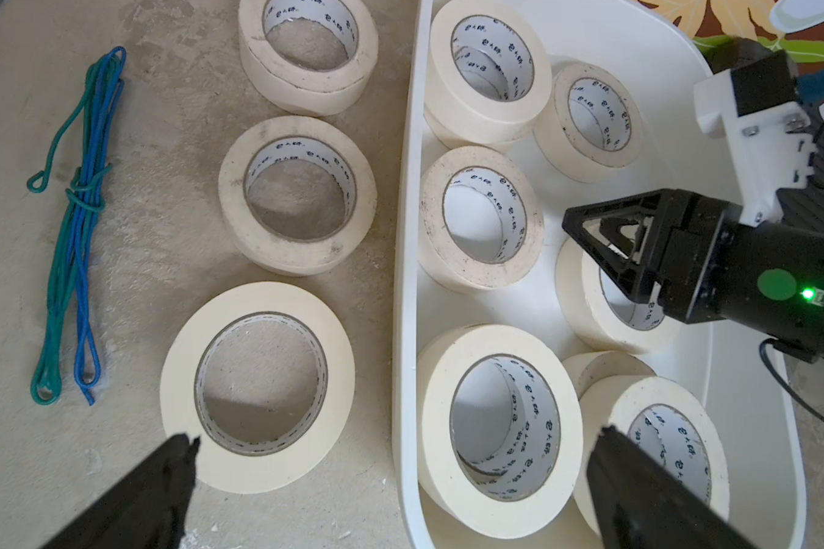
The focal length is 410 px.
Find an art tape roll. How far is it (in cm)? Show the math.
Location: (241, 467)
Edges: (201, 307), (316, 463)
Apparent span = √((316 - 201)² + (463 - 307)²) = 194 px
Physical span ≈ 11.6 cm
Distance = focal length · physical span / apparent span = 410 · 11.6 / 194 = 24.5 cm
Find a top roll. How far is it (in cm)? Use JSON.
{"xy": [488, 70], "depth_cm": 40.9}
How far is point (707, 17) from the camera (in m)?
0.51
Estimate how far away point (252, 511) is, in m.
0.27
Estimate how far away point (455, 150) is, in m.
0.35
